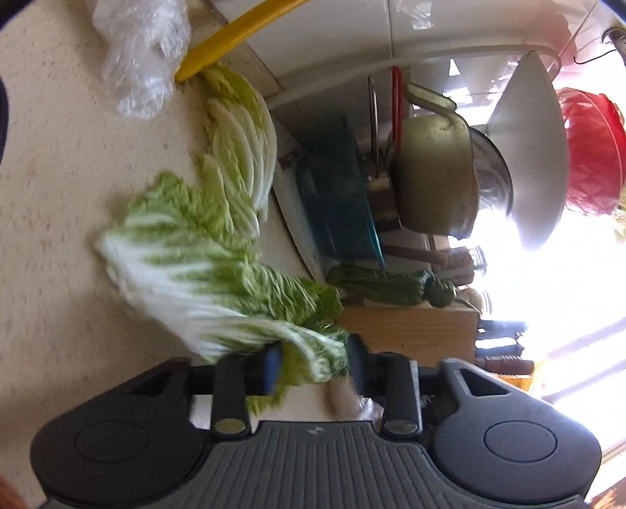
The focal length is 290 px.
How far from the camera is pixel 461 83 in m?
0.307

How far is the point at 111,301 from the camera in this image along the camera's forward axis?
0.101 metres

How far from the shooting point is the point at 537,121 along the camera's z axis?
24.7 centimetres

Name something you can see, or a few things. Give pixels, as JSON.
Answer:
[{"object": "large green cabbage leaf", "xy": [203, 282]}]

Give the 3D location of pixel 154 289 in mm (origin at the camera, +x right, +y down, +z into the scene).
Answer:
(-62, 13, 103)

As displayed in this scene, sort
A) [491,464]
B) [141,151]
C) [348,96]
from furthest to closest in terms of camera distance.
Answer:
[348,96] > [141,151] > [491,464]

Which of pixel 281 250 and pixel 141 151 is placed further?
pixel 281 250

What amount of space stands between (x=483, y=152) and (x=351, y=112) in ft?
0.626

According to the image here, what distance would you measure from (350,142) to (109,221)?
0.257m

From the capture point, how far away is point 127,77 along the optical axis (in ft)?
0.342

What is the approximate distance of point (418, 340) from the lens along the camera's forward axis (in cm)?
39.2

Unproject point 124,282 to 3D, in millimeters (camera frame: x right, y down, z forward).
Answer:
(-74, 10, 99)

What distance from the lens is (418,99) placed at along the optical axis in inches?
9.93

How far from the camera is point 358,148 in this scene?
13.97 inches

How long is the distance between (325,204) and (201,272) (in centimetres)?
22.9

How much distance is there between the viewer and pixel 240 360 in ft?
0.304

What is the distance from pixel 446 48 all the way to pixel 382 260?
259mm

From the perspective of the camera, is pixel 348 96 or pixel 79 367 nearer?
pixel 79 367
